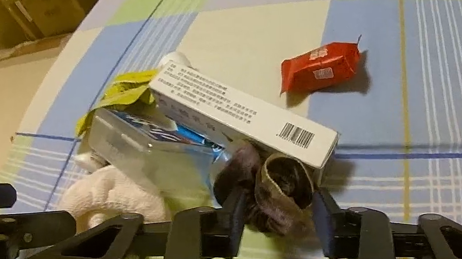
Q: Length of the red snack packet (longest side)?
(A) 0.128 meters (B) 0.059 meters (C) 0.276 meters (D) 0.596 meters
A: (B) 0.059 meters
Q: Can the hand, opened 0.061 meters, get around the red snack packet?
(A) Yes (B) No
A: (A) Yes
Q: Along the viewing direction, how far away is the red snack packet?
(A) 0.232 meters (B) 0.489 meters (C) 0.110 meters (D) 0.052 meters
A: (A) 0.232 meters
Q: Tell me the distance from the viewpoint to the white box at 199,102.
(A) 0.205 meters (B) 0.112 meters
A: (A) 0.205 meters
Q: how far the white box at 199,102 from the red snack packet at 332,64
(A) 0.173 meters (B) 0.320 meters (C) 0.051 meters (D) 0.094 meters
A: (D) 0.094 meters
